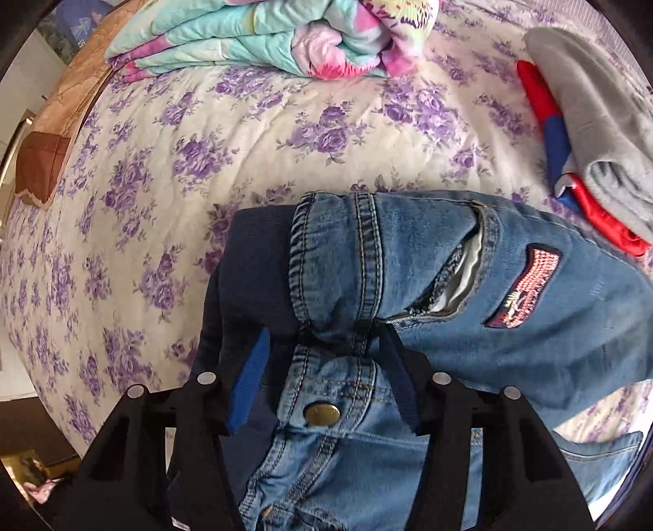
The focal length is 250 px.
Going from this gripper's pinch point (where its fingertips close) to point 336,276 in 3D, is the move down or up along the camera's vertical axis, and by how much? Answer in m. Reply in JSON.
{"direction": "up", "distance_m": 0.031}

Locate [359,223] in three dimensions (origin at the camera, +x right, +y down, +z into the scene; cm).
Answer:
(1.5, -1.9, 10.6)

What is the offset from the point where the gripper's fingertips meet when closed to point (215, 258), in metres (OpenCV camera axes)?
(-0.071, -0.041, 0.023)

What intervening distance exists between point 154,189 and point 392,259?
192 millimetres

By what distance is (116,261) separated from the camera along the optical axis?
0.163m

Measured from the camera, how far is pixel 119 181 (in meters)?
0.174

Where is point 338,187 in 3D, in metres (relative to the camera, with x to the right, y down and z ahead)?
(0.009, -0.049, 0.148)

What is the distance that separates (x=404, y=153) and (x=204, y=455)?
0.179m

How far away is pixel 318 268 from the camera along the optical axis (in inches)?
4.16

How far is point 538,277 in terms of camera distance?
107 mm

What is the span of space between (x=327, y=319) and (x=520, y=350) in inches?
5.30

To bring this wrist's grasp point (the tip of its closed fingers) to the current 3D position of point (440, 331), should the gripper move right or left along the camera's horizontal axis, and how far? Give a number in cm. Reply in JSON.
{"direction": "right", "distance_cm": 6.4}

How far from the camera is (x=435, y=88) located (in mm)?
154

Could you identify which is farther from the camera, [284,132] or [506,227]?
[284,132]

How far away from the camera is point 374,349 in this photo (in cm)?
11.3

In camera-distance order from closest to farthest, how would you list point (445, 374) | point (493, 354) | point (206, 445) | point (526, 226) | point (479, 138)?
point (206, 445) → point (445, 374) → point (526, 226) → point (493, 354) → point (479, 138)

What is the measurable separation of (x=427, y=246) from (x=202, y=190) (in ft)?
0.501

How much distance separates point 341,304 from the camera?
4.18 inches

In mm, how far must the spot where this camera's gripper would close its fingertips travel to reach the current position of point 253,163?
121

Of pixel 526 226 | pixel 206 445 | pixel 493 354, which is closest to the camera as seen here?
pixel 206 445

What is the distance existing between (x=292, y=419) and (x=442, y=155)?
18.5cm

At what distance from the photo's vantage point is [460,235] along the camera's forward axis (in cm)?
10.5

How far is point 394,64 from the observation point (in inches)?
5.56

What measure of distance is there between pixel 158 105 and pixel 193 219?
0.164 meters

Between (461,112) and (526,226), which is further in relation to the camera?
(461,112)

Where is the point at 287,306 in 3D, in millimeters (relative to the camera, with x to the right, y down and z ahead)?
(-16, 17, 110)

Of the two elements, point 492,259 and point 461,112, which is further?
point 461,112
